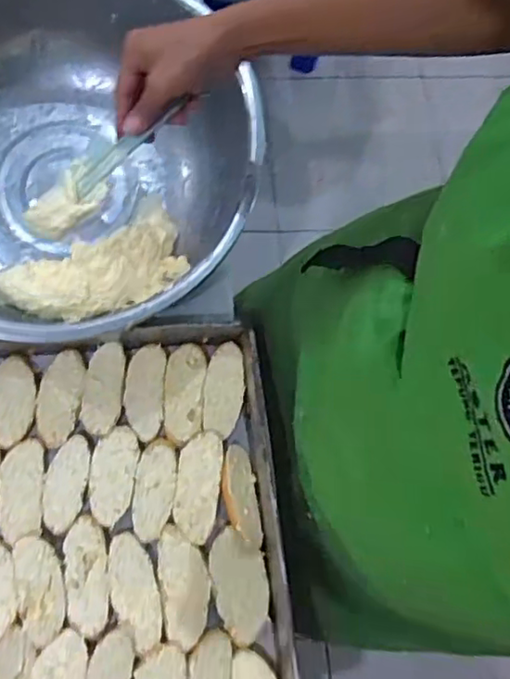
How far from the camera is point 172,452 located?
0.577 meters

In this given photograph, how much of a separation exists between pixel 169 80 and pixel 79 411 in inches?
12.50

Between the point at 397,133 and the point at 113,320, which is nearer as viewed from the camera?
the point at 113,320

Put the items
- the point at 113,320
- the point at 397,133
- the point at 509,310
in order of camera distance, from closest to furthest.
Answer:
the point at 509,310
the point at 113,320
the point at 397,133

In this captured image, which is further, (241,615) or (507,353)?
(241,615)

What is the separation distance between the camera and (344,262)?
442 mm

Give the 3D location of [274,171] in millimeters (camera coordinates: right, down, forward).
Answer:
(37, -389, 1343)

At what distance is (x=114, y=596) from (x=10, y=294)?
296mm

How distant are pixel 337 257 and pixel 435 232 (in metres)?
0.173

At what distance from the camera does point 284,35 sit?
1.332ft

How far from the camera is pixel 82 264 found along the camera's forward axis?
0.570 meters

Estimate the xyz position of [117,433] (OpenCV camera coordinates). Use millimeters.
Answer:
(-137, 88, 570)

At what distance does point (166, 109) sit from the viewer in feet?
1.474

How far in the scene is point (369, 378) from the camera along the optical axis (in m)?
0.405

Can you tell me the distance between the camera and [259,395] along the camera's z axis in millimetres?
560

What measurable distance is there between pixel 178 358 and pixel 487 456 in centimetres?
37.7

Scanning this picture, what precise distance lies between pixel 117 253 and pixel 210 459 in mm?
222

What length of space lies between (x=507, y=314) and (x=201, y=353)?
0.407 meters

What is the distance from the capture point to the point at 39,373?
56.8 cm

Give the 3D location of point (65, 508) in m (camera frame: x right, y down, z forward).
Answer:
(-0.180, 0.154, 0.549)

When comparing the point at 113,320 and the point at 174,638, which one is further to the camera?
the point at 174,638

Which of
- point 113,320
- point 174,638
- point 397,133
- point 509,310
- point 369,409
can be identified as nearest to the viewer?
point 509,310

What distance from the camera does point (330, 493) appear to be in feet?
1.663
